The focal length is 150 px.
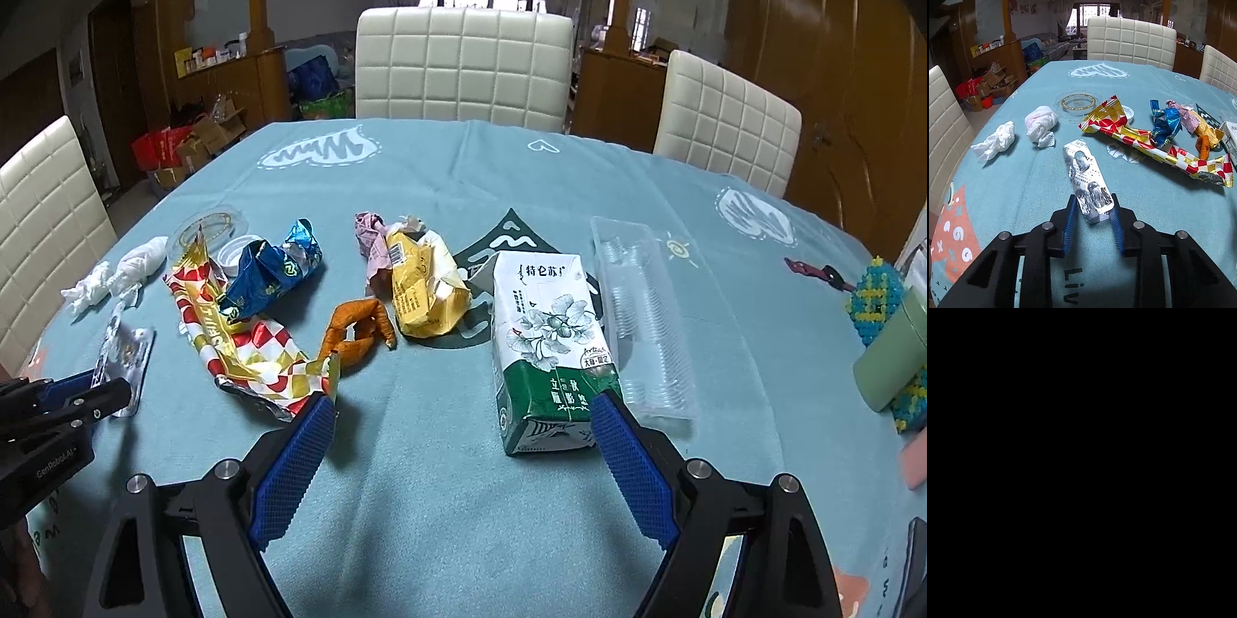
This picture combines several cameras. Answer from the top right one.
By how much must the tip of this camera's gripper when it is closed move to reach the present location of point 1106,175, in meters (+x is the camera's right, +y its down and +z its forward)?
(0.016, -0.019, 0.022)

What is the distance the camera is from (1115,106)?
0.175 metres

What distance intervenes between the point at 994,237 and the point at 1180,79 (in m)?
0.590

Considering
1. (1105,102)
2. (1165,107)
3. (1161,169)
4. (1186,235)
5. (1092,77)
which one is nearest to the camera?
(1186,235)

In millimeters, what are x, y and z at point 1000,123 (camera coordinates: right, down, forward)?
(-146, -55, 226)

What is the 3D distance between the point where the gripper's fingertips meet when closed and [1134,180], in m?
0.051

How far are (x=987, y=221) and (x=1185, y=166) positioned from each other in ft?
0.699

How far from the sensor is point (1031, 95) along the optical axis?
281 mm

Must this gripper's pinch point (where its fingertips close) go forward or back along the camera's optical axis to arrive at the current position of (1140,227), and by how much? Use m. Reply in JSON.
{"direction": "back", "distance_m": 0.057}

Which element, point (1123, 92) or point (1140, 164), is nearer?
point (1140, 164)

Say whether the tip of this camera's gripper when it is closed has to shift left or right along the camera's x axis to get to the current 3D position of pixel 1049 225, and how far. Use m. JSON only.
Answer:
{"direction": "left", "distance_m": 0.029}

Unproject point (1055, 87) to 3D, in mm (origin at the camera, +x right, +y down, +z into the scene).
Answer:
(-63, -147, 297)

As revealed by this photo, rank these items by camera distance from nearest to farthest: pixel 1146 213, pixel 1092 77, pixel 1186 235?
pixel 1186 235 < pixel 1146 213 < pixel 1092 77

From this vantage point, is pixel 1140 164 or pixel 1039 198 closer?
pixel 1039 198

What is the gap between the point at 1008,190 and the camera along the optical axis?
143 mm

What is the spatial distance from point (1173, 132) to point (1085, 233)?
138 mm

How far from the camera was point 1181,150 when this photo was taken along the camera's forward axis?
158 millimetres

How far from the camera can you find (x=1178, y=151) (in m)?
0.159

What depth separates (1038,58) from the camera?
2.089m

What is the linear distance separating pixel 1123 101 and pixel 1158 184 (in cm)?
16.7

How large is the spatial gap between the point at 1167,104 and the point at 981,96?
2.421 m

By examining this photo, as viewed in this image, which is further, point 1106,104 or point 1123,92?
point 1123,92

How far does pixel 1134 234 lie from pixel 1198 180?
0.133 meters

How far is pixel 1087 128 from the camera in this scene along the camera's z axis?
0.597 ft

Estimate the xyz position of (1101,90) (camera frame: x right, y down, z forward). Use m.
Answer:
(0.035, -0.130, 0.276)

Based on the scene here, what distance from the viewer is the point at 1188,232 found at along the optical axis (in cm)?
10.1

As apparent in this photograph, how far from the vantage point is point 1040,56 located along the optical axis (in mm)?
2115
